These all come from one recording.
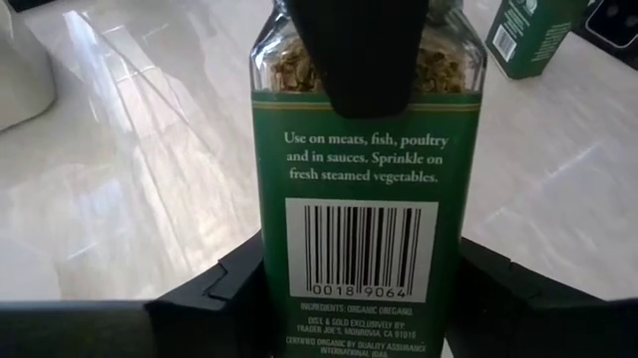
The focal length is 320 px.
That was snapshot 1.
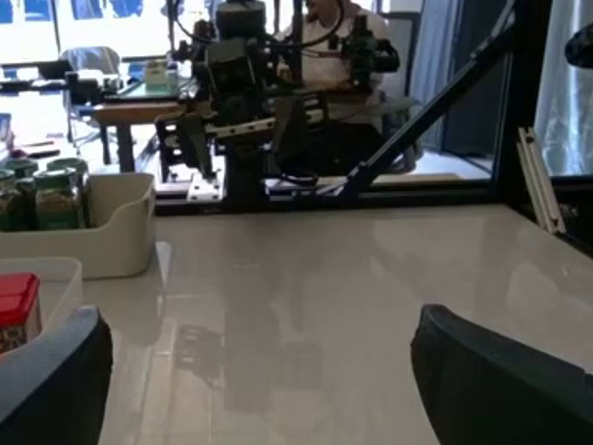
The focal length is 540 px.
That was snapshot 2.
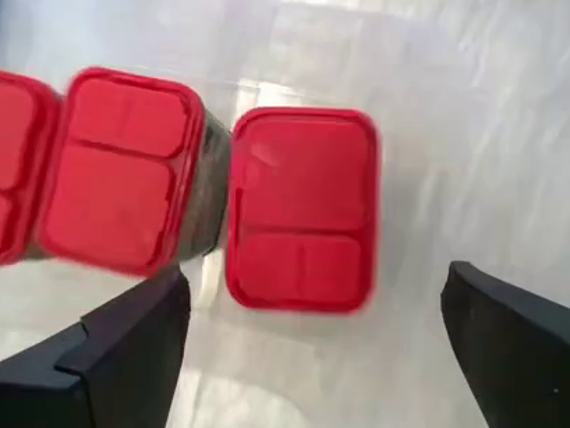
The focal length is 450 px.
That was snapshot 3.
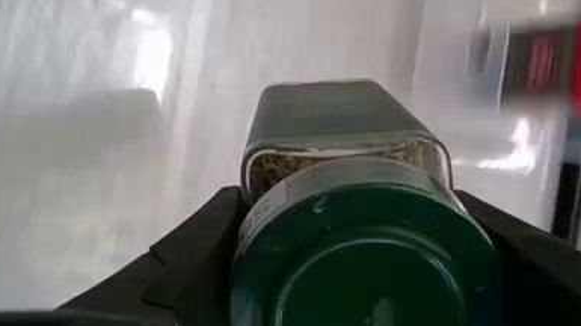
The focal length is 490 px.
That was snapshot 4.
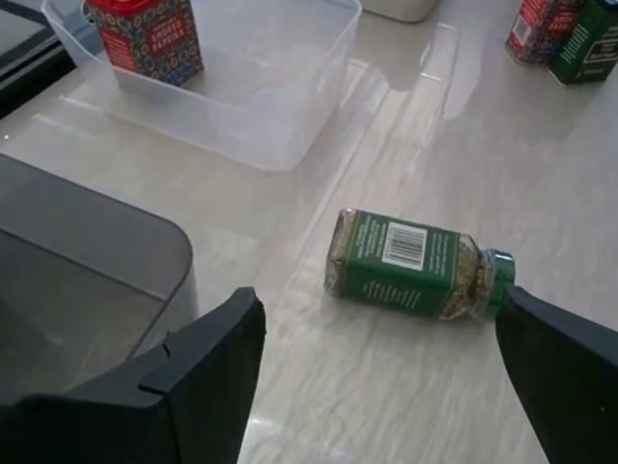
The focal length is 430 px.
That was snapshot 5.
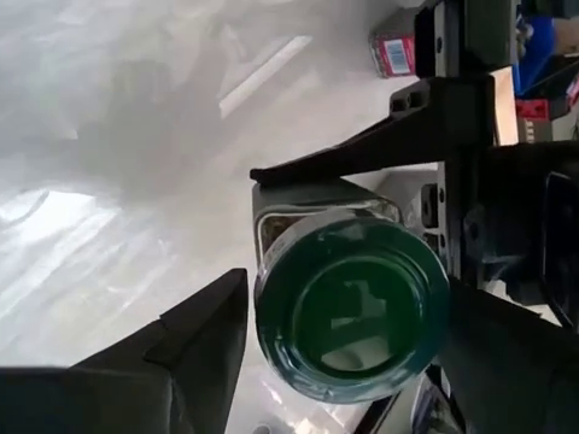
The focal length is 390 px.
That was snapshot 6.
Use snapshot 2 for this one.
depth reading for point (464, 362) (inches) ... 3.6
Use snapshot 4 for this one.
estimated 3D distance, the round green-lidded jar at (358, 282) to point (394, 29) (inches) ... 12.3
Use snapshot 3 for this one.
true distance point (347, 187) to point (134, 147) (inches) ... 2.7
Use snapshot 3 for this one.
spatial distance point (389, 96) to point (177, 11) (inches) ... 4.5
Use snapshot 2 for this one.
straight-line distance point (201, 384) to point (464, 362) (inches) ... 10.1
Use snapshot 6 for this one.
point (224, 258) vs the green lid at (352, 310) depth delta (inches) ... 8.5
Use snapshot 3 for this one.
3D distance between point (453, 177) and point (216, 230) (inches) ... 4.6
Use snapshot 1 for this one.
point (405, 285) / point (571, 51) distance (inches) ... 13.8
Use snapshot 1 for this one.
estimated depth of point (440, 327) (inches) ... 2.8
